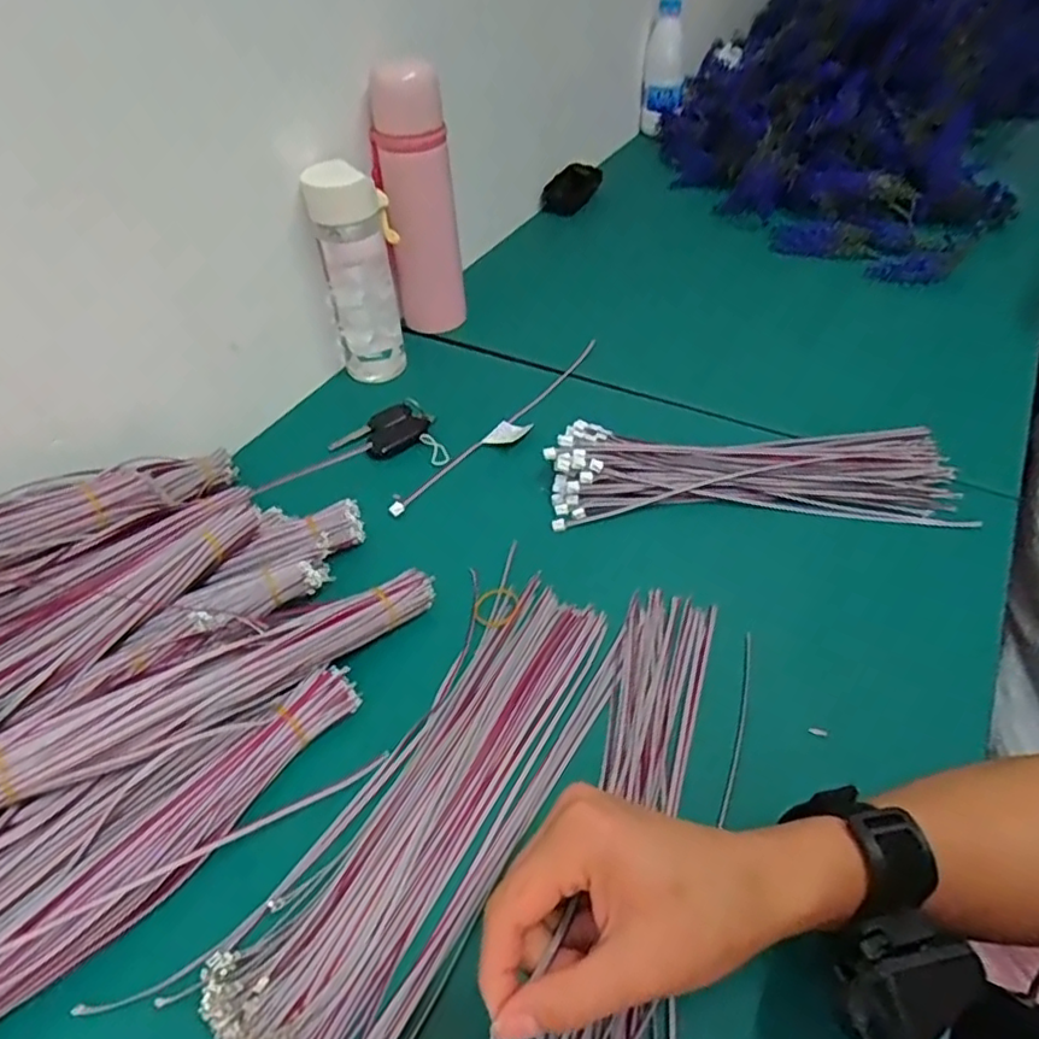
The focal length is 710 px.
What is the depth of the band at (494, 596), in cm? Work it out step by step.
Edges: (474, 602), (518, 602)
True span ≈ 3.1 cm
Span in the image = 518 - 474 = 44 px
Depth = focal length × true span / span in the image = 710 × 3.1 / 44 = 50.0 cm
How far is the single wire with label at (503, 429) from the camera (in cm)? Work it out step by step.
Edges: (388, 512), (596, 342)
True span ≈ 24.0 cm
Span in the image = √((596 - 388)² + (512 - 342)²) = 269 px
Depth = focal length × true span / span in the image = 710 × 24.0 / 269 = 63.3 cm
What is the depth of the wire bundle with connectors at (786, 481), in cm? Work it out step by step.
Edges: (553, 476), (956, 473)
True span ≈ 31.6 cm
Span in the image = √((956 - 553)² + (476 - 473)²) = 403 px
Depth = focal length × true span / span in the image = 710 × 31.6 / 403 = 55.7 cm
